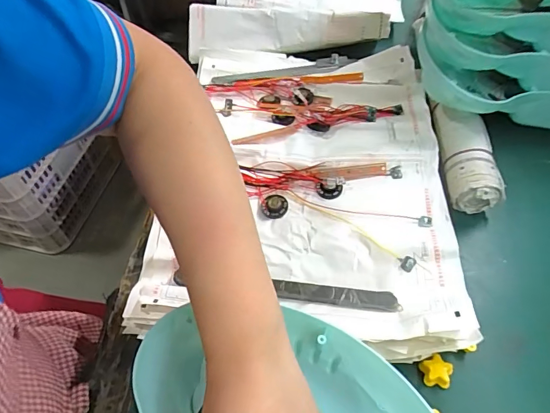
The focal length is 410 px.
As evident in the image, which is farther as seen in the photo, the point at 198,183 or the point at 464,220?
the point at 464,220

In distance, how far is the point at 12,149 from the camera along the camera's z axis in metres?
0.218

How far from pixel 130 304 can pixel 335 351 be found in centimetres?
18.7

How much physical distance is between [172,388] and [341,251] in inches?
7.81

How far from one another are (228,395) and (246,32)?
0.503m

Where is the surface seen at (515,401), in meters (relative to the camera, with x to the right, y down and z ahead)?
(0.202, 0.164, 0.343)

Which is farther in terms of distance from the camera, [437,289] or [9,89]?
[437,289]

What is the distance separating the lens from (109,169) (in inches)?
53.97

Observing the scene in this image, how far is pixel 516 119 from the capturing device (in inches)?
18.85

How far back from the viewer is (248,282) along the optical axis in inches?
9.72

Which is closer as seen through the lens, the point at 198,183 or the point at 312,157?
the point at 198,183

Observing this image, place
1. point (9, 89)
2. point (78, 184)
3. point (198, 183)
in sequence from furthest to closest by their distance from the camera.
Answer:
1. point (78, 184)
2. point (198, 183)
3. point (9, 89)

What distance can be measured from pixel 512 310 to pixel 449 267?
8.5 cm

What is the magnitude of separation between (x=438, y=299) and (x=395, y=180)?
134 millimetres

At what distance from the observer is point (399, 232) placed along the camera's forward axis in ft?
1.312

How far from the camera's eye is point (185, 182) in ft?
0.840

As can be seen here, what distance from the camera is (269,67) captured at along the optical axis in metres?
0.580

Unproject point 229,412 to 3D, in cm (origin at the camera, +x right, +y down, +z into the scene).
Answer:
(-2.4, 10.8, 21.5)

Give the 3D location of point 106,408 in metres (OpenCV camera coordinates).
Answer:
(-0.137, 0.164, 0.332)

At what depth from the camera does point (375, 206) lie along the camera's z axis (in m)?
0.418

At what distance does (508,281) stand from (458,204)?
9.0 centimetres

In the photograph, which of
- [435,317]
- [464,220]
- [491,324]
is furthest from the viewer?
[464,220]

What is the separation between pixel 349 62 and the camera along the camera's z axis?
570 mm
